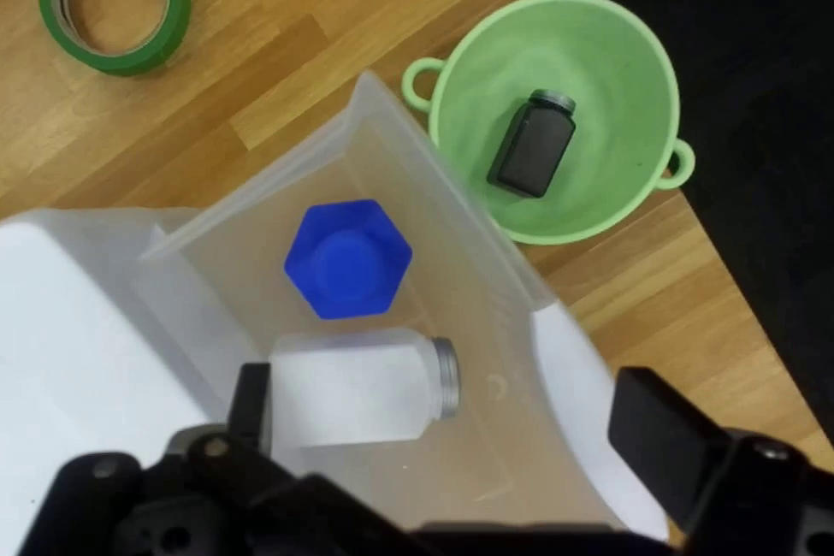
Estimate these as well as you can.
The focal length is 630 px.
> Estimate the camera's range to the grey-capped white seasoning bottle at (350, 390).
Approx. 0.219 metres
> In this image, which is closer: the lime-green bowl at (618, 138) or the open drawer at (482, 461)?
The open drawer
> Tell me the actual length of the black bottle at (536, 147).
Approx. 0.070 metres
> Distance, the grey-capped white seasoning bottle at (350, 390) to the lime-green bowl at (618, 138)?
Approx. 0.339 metres
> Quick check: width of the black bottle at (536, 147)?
Approx. 0.041 metres
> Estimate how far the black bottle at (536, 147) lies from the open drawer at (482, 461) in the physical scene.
Approx. 0.246 metres
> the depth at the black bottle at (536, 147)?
Approx. 0.422 metres
